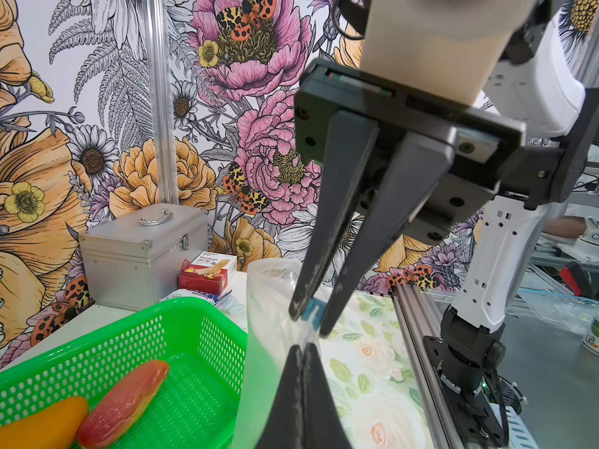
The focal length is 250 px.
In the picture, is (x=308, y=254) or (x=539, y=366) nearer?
(x=308, y=254)

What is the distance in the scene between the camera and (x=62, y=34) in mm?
465

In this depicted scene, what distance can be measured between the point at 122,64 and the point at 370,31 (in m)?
0.725

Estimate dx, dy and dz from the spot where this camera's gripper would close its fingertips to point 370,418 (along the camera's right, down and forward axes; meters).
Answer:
(0.113, 0.245, 0.316)

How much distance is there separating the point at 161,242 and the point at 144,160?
0.270 metres

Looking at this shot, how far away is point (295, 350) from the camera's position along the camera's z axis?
0.089 meters

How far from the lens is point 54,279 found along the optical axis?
1.691 feet

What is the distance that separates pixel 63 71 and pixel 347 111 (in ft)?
2.069

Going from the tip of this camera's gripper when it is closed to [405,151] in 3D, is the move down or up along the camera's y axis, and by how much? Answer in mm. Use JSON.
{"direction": "up", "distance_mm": 75}

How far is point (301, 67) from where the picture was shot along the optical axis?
63.5cm

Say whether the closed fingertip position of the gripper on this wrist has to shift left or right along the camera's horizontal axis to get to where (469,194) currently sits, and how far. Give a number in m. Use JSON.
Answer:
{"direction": "right", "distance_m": 0.079}

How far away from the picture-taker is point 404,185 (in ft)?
0.325

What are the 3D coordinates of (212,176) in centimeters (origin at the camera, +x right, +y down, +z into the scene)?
(-26.3, -13.8, 77.0)

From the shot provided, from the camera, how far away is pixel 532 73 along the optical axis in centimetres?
22.3

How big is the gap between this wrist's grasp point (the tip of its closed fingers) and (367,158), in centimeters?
7.9

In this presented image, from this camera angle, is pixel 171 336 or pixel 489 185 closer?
pixel 489 185

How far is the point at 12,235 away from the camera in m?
0.437

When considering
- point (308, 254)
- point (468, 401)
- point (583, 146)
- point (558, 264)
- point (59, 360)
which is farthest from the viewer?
point (558, 264)

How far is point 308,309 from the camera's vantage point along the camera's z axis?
0.104 metres

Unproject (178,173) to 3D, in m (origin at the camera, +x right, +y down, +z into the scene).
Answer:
(-0.373, -0.148, 0.785)

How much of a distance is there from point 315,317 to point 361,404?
0.425 metres

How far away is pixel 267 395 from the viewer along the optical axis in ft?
0.314

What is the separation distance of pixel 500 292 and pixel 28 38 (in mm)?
849

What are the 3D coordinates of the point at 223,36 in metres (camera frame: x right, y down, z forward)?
(-0.194, -0.455, 0.641)

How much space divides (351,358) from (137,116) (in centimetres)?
75.4

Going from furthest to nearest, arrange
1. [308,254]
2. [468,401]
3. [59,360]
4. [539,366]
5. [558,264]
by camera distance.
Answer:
[558,264] → [539,366] → [468,401] → [59,360] → [308,254]

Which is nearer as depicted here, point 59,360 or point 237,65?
point 59,360
